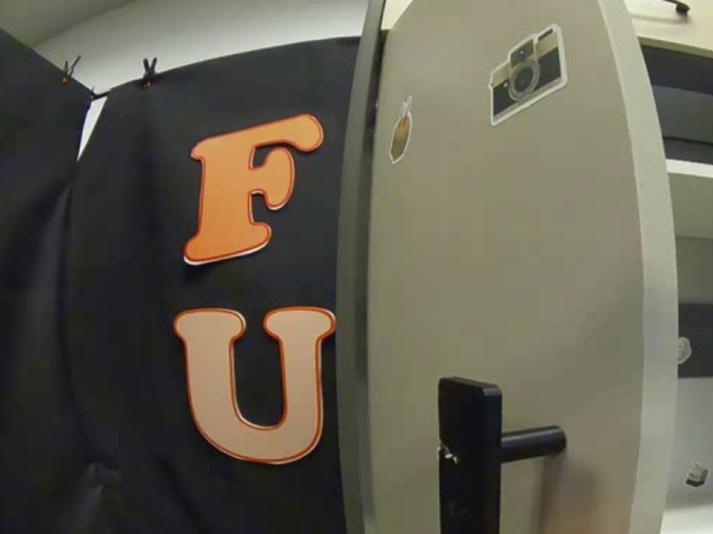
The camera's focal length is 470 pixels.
<question>does the spot at column 593, row 417 sit further than 6 cm away from the lens
Reply YES or NO.</question>
<answer>YES</answer>
<question>What's the camera depth reading for the spot at column 601, row 158? Use centimeters. Round it.</question>
<answer>~9 cm</answer>
<question>Along the viewing direction, how far away is the spot at column 109, row 319? Use centimeters. Round it.</question>
<answer>~39 cm</answer>
